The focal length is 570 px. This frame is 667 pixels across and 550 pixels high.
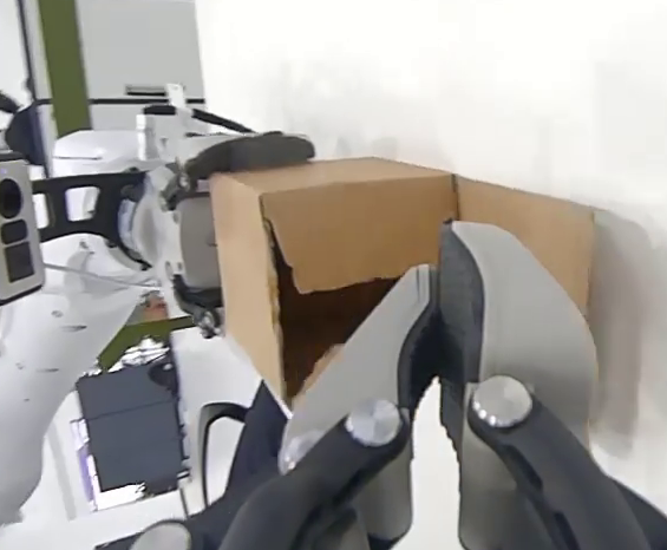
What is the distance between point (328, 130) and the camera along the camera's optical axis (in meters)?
0.34

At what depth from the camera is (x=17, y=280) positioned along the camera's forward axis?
283 millimetres

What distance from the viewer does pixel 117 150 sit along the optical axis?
1.267 feet

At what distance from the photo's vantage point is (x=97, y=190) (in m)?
0.35

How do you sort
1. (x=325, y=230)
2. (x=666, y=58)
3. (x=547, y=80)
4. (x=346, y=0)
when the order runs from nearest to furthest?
(x=666, y=58)
(x=547, y=80)
(x=325, y=230)
(x=346, y=0)

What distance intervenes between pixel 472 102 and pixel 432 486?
0.21 m

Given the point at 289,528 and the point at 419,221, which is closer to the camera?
the point at 289,528

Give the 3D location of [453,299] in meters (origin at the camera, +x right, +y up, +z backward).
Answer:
(0.022, -0.005, -0.106)

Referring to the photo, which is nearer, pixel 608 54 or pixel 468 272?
pixel 468 272

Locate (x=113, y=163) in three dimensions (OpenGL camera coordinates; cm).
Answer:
(-13.5, 7.0, -37.8)

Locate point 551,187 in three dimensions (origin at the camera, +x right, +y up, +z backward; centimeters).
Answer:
(6.9, 2.9, -17.2)

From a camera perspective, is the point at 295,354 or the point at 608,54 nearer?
the point at 608,54

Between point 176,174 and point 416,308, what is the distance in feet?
0.72

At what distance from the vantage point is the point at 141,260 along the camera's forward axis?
36.7 centimetres

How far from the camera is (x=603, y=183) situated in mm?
151

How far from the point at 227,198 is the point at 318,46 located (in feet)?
0.50

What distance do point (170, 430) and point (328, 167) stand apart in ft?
17.64

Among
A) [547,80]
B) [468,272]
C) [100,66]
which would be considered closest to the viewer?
[468,272]

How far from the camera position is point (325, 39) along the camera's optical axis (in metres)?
0.33

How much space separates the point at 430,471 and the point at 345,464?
0.797 feet

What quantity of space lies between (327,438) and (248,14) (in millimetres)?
439

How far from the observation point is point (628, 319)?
150 millimetres

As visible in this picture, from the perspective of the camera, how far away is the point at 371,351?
3.96 inches
